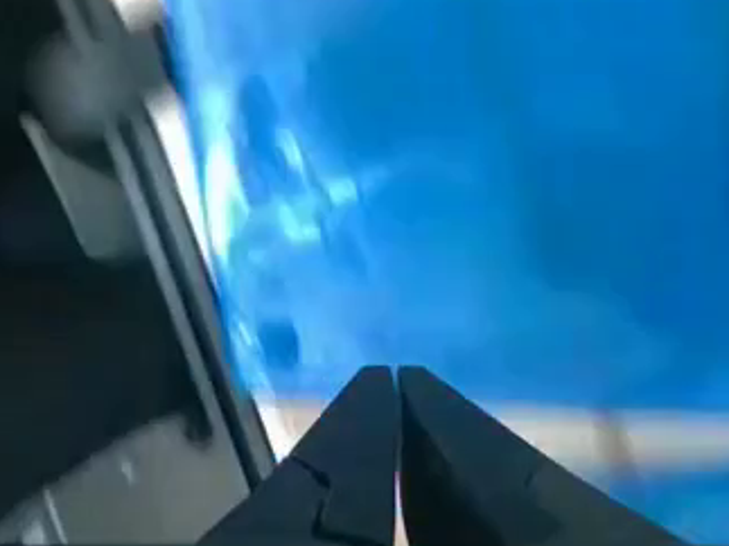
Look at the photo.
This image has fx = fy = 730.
Of the surface at 355,192 and the surface at 687,231, the lower depth value goes to the surface at 687,231.
Of the surface at 438,159 and the surface at 134,256, the lower depth value goes to the surface at 438,159.
From the viewpoint of this photo, the surface at 165,95 is 22 cm away.
The depth at the surface at 201,323 is 23 cm.
From where the picture was taken, the surface at 132,278 is about 24 cm away.
